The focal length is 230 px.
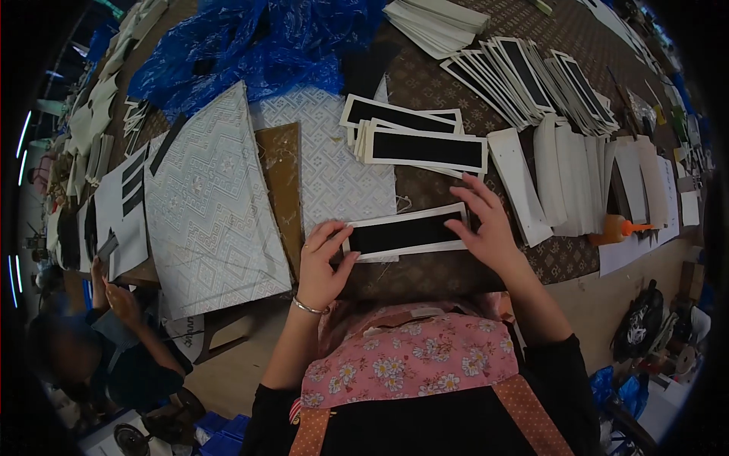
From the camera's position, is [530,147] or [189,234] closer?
[530,147]

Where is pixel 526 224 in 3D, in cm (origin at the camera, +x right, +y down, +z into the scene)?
(28.1, -1.4, 34.4)

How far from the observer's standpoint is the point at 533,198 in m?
0.346

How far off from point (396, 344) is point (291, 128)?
0.391 meters

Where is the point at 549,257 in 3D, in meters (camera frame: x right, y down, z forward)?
(0.361, 0.051, 0.357)

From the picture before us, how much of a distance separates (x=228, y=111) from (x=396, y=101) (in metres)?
0.347

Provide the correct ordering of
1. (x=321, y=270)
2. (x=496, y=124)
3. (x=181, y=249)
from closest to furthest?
(x=321, y=270), (x=496, y=124), (x=181, y=249)

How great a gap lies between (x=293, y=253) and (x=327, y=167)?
6.29 inches

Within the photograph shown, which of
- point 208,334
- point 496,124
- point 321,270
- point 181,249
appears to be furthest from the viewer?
point 208,334

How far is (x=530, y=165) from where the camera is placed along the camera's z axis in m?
0.356

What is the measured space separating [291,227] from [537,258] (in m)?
0.459

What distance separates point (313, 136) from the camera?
0.391 meters

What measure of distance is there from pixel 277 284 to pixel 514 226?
433mm

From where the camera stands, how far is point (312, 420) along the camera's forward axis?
0.169 meters

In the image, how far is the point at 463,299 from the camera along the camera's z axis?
1.349 feet

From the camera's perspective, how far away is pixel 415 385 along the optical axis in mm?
190

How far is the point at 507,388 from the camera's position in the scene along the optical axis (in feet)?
0.512

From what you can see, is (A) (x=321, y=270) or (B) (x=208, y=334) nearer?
(A) (x=321, y=270)

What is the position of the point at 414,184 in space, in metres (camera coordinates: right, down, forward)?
(0.078, -0.078, 0.376)

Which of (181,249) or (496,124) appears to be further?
(181,249)

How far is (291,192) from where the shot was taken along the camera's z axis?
0.385 metres

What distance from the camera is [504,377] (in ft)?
0.549

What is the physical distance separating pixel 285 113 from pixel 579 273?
2.337 ft
